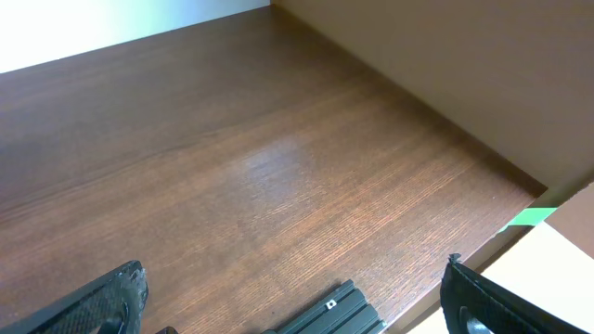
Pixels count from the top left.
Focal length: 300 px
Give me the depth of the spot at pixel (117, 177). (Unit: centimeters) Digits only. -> 45.8
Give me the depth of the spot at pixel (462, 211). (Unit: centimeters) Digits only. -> 43.6
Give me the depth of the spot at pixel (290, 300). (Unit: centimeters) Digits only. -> 35.0
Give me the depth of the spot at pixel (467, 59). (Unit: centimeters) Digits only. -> 49.0
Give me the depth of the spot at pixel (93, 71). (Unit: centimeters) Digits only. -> 64.4
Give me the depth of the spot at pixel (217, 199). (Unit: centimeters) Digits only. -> 43.6
